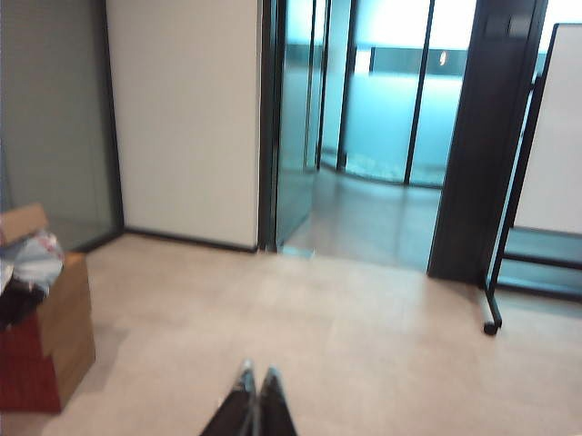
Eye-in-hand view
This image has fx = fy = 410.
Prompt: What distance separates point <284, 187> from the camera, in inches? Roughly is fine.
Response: From the viewpoint of this photo, point <284, 187> is 105 in away.

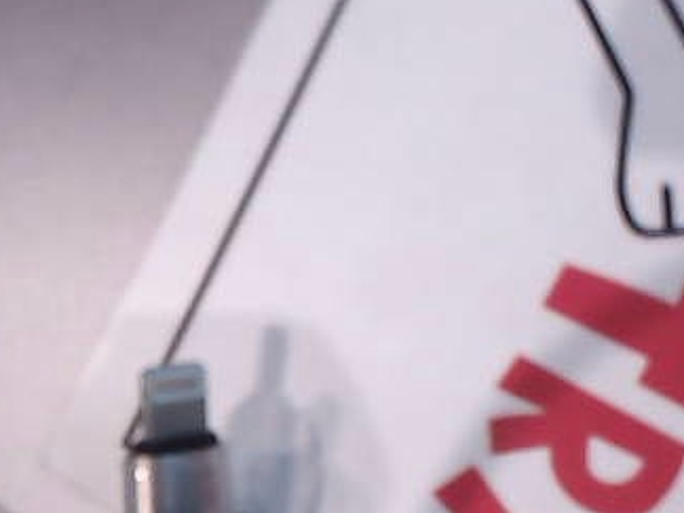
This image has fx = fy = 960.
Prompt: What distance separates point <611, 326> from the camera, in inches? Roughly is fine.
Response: From the viewpoint of this photo, point <611, 326> is 3 in away.

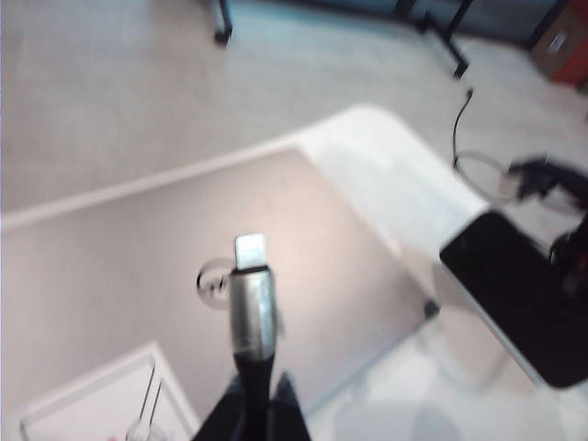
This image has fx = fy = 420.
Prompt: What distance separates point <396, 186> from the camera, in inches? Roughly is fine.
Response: From the viewpoint of this photo, point <396, 186> is 19 in away.

